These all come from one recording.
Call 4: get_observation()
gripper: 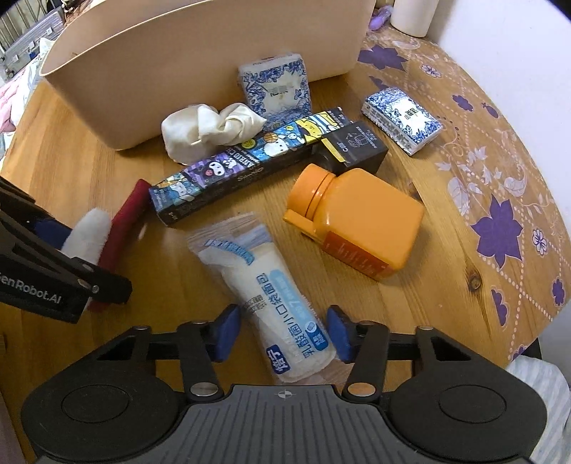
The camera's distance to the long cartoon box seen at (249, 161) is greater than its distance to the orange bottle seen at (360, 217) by 3 centimetres.
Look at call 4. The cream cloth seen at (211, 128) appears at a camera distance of 15 centimetres.
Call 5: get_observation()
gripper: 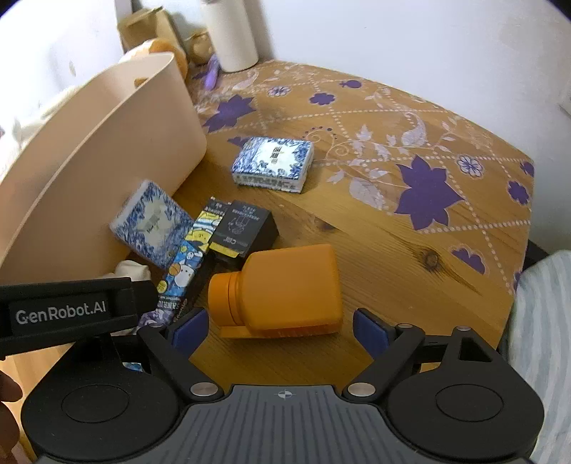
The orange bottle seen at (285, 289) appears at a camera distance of 15 centimetres.
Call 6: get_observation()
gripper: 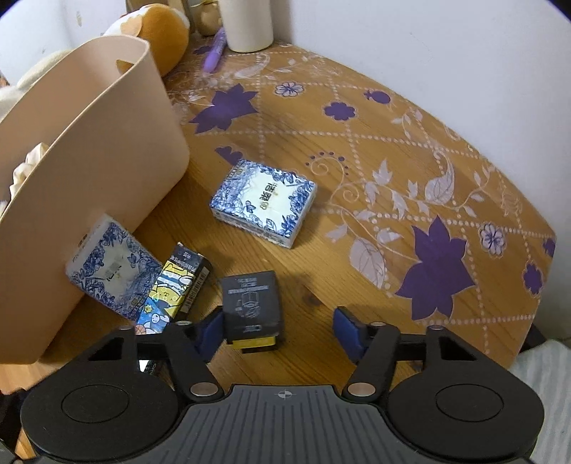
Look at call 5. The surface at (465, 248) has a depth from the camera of 18 centimetres.
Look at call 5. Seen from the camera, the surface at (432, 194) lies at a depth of 20 centimetres.
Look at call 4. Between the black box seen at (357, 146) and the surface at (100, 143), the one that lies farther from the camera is the surface at (100, 143).
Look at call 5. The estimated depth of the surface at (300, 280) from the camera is 15 centimetres.
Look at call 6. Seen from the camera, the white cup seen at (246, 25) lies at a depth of 24 centimetres.
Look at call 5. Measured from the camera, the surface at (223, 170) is 25 centimetres away.
